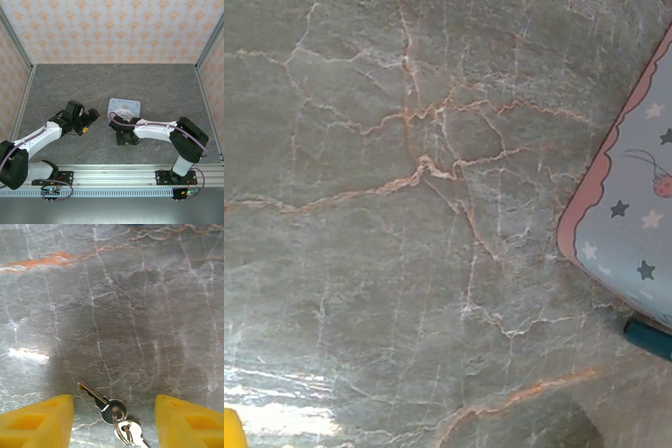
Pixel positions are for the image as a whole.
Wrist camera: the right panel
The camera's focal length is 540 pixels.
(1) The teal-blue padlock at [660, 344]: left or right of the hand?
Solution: right
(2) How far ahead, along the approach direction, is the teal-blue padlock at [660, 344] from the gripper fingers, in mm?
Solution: 121
